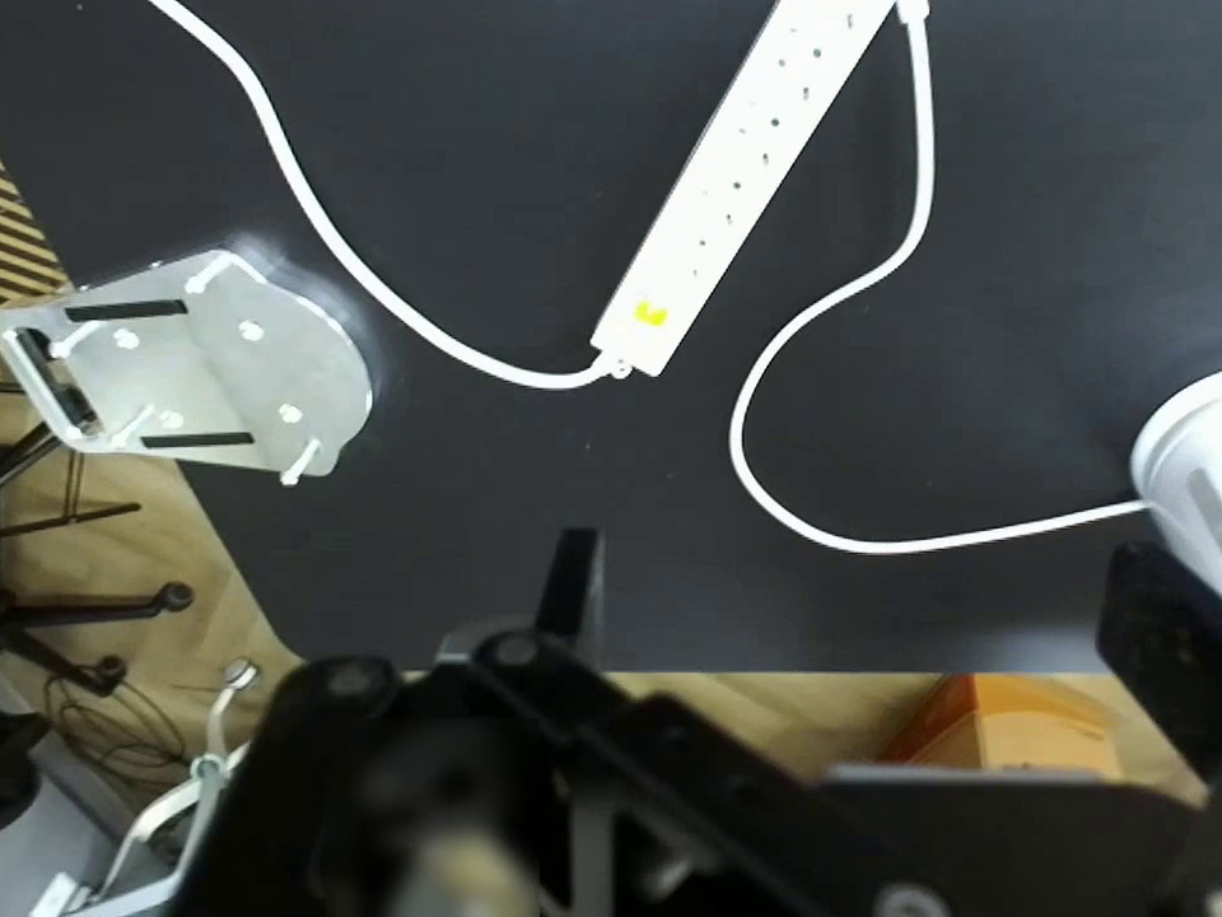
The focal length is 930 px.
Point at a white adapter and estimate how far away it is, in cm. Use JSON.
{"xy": [680, 269], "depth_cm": 57.0}
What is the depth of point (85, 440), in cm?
73.3
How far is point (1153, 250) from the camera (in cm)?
55.0
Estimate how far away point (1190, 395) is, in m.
0.59
